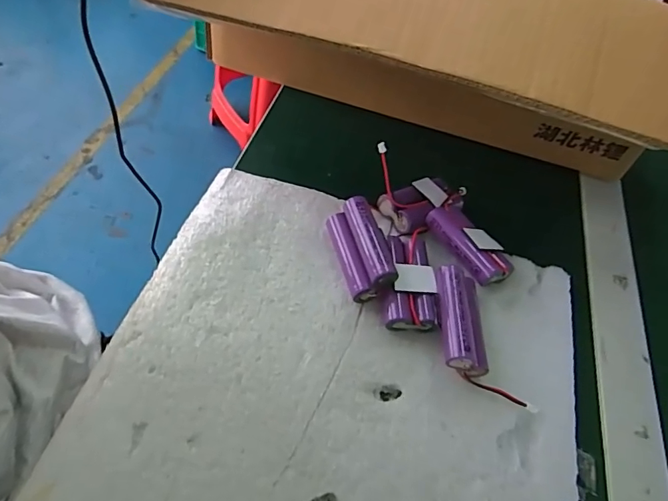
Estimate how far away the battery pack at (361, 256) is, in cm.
32.2
